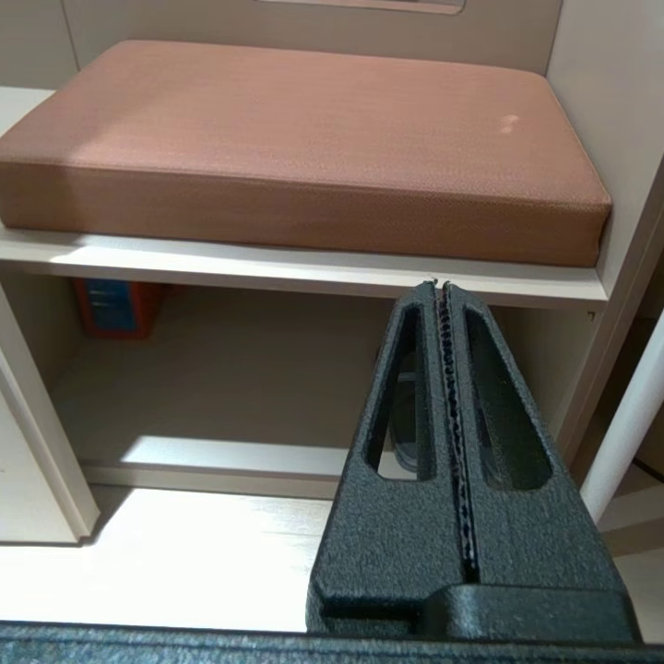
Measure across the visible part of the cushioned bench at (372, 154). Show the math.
Physical size ≈ 66.0 cm
Edge pixels: (10, 129), (595, 170)
Apparent size = sqrt((595 - 10)^2 + (170 - 129)^2) = 586 px
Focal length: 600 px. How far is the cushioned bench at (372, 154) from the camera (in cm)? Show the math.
Depth = focal length * physical size / apparent size = 600 * 66.0 / 586 = 67.6 cm
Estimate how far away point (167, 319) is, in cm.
109.4
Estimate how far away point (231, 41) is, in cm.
94.4
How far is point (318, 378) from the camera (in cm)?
101.6
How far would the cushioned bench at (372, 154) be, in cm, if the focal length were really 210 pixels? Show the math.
Depth = focal length * physical size / apparent size = 210 * 66.0 / 586 = 23.7 cm
